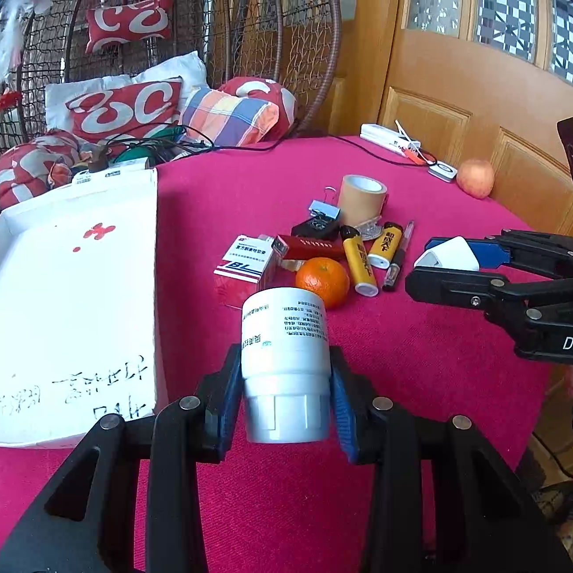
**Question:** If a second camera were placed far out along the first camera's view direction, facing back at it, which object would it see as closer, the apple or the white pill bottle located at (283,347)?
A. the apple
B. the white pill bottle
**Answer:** A. the apple

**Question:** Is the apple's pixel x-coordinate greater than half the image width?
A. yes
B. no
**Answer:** A. yes

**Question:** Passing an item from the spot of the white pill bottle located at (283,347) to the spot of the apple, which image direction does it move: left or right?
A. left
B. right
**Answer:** B. right

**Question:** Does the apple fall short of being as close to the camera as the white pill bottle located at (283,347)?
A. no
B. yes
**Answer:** B. yes

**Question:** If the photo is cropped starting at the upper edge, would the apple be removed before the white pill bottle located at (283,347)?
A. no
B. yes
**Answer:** B. yes

